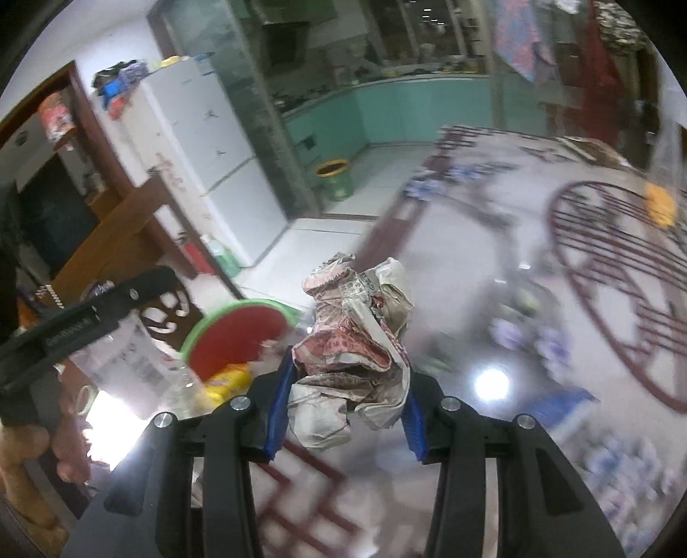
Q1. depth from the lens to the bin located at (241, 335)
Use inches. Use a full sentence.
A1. The bin located at (241, 335) is at a depth of 19 inches.

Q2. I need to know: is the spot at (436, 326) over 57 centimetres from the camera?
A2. no

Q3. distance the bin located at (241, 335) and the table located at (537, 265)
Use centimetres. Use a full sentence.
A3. The real-world distance between the bin located at (241, 335) and the table located at (537, 265) is approximately 50 centimetres.

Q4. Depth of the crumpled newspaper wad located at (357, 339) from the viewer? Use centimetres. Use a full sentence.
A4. The crumpled newspaper wad located at (357, 339) has a depth from the camera of 10 centimetres.

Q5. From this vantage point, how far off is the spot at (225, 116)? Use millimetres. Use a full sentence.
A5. From where the picture was taken, the spot at (225, 116) is about 1241 millimetres away.

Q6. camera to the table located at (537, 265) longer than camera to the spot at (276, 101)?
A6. no

